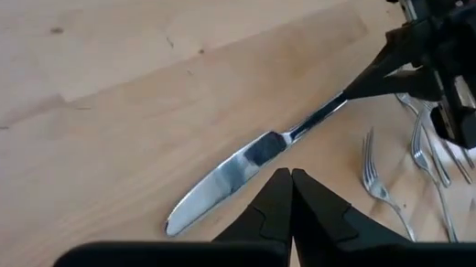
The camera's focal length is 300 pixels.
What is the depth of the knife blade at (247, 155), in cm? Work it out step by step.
True size ≈ 1.9 cm
Edge pixels: (241, 148), (258, 169)
Size in the image = √((258 − 241)² + (169 − 148)²) = 27 px
Depth = focal length × true size ÷ size in the image = 300 × 1.9 ÷ 27 = 21.1 cm
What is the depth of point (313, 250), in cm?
7.4
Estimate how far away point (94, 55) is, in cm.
16.4
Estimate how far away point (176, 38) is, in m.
0.20
